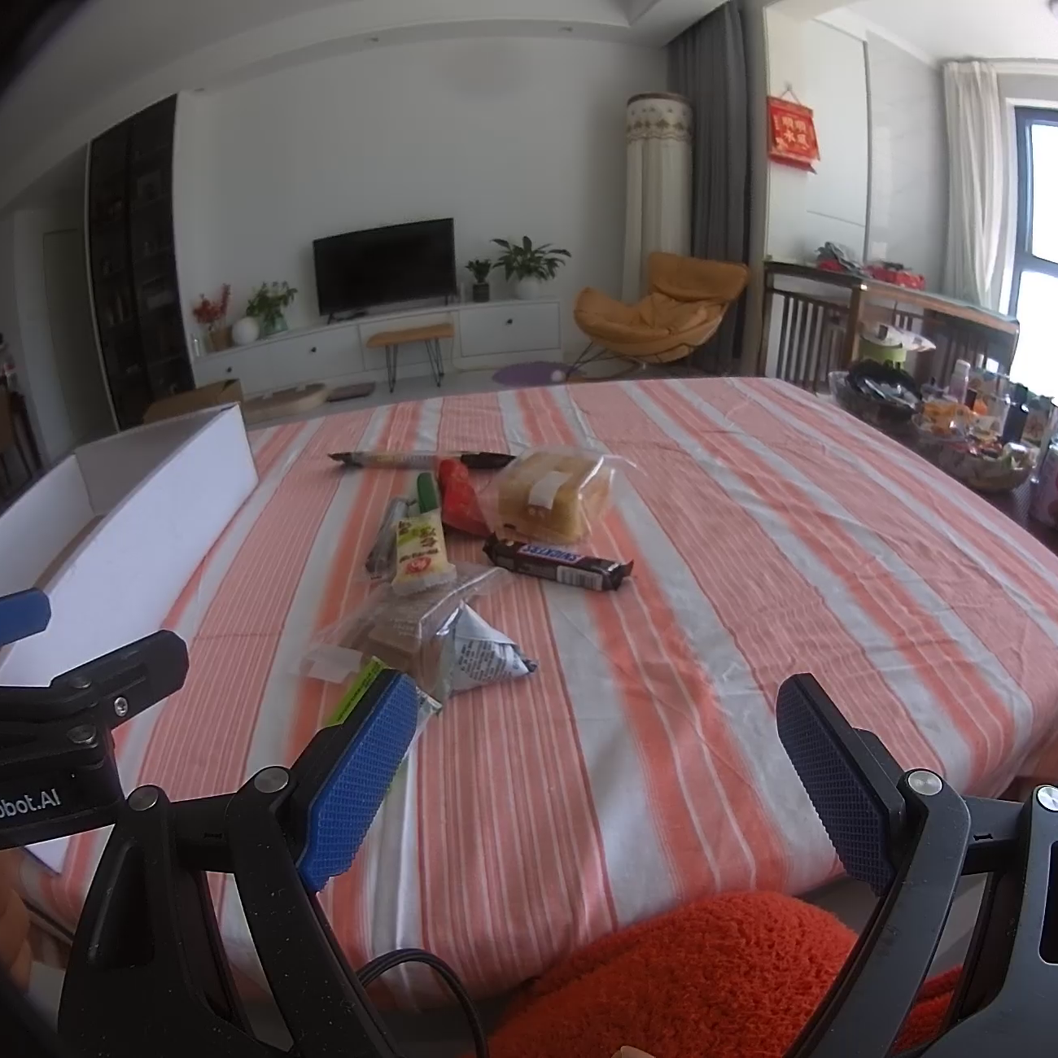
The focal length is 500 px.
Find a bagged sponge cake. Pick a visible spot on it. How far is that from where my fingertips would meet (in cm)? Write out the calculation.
Where the fingertips would meet: at (595, 676), depth ≈ 12.9 cm
Bagged sponge cake: at (550, 494), depth ≈ 36.4 cm
Forward = object depth − fingertip depth = 36.4 − 12.9 = 23.5 cm
Right of the fingertips ≈ -3.0 cm
Down from the fingertips ≈ -6.8 cm
Total distance = √(forward² + right² + down²) = √(23.5² + (-3.0)² + (-6.8)²) = 24.6 cm
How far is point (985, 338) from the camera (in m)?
2.12
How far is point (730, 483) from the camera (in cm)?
47.8
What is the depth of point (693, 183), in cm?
229.9
